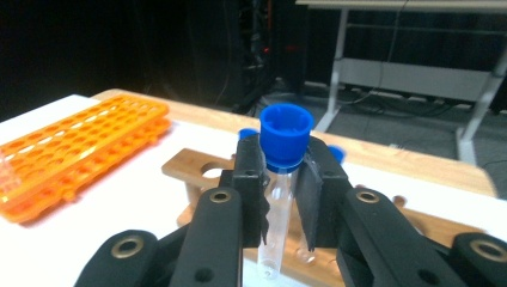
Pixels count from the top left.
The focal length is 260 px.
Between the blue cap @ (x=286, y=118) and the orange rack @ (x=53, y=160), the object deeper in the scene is the orange rack.
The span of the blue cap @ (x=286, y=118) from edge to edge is 1.5 centimeters.
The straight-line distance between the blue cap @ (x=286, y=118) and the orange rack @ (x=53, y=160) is 34.1 centimeters.
